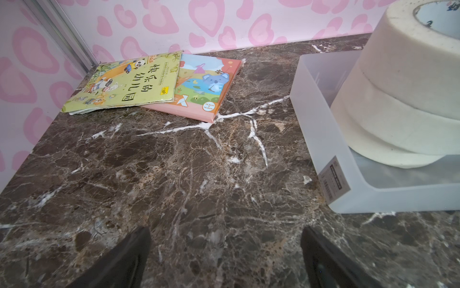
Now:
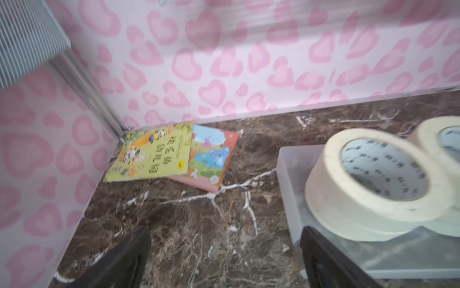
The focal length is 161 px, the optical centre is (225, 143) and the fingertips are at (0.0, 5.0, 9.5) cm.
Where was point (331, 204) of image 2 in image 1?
[392, 96]
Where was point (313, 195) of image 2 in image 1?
[353, 102]
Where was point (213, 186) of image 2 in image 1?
[207, 114]
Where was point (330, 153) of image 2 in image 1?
[397, 15]
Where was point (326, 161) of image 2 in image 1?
[392, 22]
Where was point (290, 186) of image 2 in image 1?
[319, 94]
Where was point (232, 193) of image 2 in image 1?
[233, 122]
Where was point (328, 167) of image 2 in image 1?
[398, 28]
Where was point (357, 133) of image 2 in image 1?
out of view
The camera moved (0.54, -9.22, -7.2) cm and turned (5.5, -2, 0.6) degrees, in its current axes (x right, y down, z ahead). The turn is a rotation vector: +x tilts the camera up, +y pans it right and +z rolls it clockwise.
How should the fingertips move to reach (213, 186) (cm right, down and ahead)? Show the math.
Same point in image 1: (207, 114)
Lens distortion: small, but non-square pixels can throw off triangulation
Estimated depth ≈ 30.2 cm
Right of the camera ≈ -2.4 cm
Down from the camera ≈ 7.6 cm
Offset = (right, down, depth) - fingertips = (-2.4, 7.6, 30.2) - (0.0, 5.0, 9.5) = (-2.4, 2.6, 20.7) cm
Is that point where the fingertips would close? no
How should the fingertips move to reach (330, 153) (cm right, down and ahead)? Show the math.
Same point in image 1: (397, 15)
Lens distortion: small
Corrected for the turn = (397, 15) rotated by (-5.5, 2, -0.6) degrees = (396, 33)
Parallax in y = 33 - 153 = -120 px
Pixels from centre = 33 - 143 = -110 px
Depth = (focal length * move down - pixels from centre * move ahead) / parallax = (161 * (-9.22) - (-110) * (-7.2)) / (-120) = (-1484.42 - 792) / (-120) = -2276.42 / (-120) = 19.0 cm
Right of the camera = (x - centre x) * depth / focal length = (330 - 225) * 19.0 / 161 = 12.4 cm
Down from the camera = (y - centre y) * depth / focal length = (153 - 143) * 19.0 / 161 = 1.2 cm
Offset = (right, down, depth) - fingertips = (12.4, 1.2, 19.0) - (0.0, 5.0, 9.5) = (12.4, -3.8, 9.5) cm
Is that point where the fingertips would close? no
